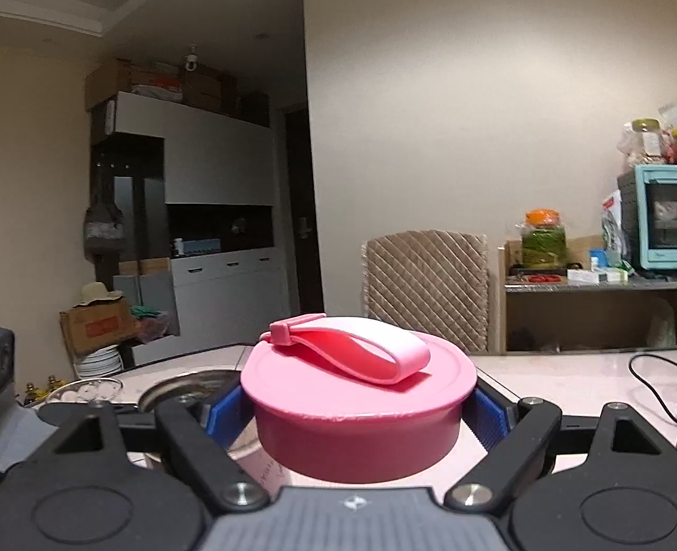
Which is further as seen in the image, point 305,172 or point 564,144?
point 305,172

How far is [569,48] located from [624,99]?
0.270 metres

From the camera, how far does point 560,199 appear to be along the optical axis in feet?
3.774

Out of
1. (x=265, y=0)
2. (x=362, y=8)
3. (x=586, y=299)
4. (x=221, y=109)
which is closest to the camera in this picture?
(x=586, y=299)

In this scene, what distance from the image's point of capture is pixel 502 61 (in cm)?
117.7

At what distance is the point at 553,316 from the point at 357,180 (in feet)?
2.858

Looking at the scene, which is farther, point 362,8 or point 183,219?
point 183,219

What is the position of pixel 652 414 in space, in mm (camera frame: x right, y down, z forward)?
(336, 147, 301)

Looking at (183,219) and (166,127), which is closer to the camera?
(166,127)

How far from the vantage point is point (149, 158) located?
2331 millimetres

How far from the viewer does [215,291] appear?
2.658 m

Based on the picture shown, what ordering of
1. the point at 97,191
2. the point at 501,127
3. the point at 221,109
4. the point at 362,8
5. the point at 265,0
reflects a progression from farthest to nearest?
the point at 221,109 > the point at 97,191 > the point at 265,0 > the point at 362,8 > the point at 501,127

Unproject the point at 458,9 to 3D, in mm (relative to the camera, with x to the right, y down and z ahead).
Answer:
(448, -1038, 1216)

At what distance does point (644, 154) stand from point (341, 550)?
1.192m

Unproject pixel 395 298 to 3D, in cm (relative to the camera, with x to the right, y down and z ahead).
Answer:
(18.8, 7.6, 128.8)

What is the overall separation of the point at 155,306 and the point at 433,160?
1980mm

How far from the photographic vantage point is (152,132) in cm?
216.7

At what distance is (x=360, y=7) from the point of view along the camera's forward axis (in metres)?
1.391

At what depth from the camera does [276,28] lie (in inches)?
85.19

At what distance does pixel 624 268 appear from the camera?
879mm

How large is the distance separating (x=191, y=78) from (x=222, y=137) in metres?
0.518

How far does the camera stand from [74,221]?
2.020 m

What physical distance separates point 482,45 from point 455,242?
0.766 metres
